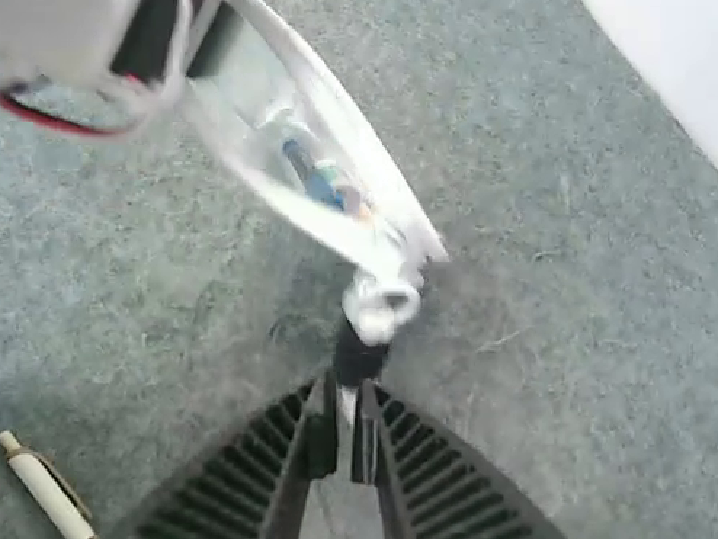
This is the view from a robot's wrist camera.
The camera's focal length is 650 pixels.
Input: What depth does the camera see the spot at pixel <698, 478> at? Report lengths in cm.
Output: About 38.1 cm from the camera.
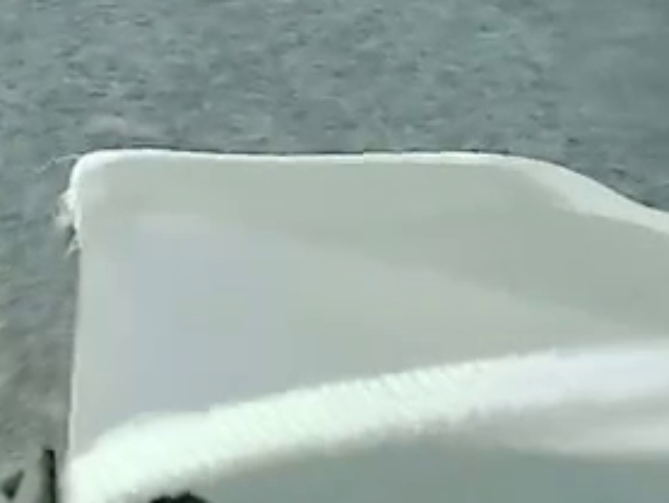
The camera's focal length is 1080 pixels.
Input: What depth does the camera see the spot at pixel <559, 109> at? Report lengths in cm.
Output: About 31.4 cm from the camera.
